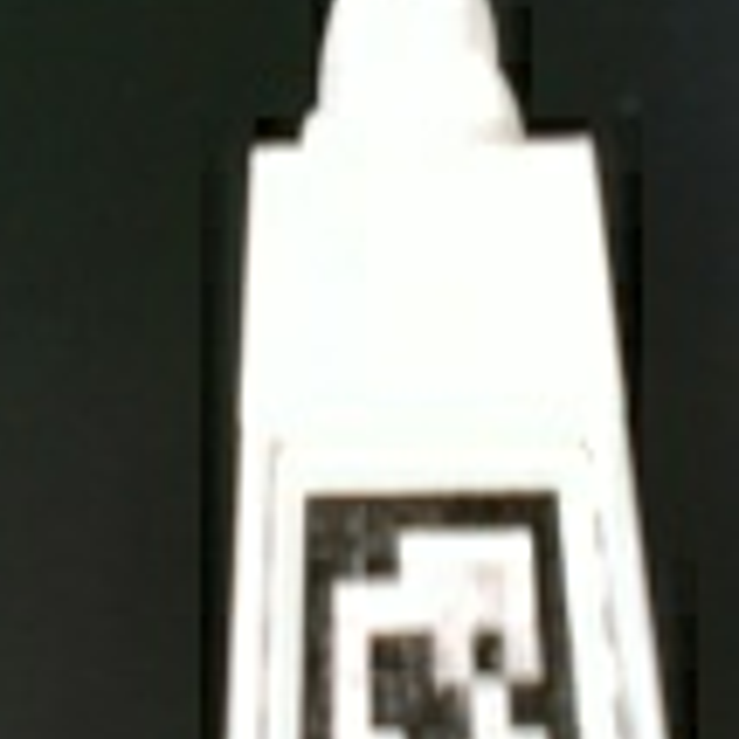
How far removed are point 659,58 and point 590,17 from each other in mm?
13

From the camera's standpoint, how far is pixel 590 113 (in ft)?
0.609

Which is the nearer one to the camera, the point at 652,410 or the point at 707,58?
the point at 652,410

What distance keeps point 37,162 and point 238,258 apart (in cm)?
4.0

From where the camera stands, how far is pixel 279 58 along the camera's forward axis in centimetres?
19.9

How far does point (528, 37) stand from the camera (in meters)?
0.195

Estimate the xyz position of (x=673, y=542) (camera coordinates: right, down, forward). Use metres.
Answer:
(0.043, 0.014, 0.152)

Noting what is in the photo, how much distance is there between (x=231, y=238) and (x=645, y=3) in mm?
76

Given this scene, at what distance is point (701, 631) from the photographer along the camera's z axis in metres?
0.147

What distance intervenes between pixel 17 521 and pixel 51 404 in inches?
0.51

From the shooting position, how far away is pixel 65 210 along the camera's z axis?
0.190m

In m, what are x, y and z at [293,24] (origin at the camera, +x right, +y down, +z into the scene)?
(-0.014, -0.036, 0.203)

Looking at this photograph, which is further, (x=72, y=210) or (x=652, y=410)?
(x=72, y=210)

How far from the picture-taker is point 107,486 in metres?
0.166

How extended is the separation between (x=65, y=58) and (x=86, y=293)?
1.39 inches

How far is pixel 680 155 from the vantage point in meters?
0.180

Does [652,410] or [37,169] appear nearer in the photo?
[652,410]

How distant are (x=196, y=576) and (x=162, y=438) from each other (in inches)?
0.65

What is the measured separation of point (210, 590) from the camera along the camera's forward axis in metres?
0.157

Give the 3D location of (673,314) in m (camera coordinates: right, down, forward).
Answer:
(0.047, -0.005, 0.167)

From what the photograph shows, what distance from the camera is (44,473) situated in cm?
16.8
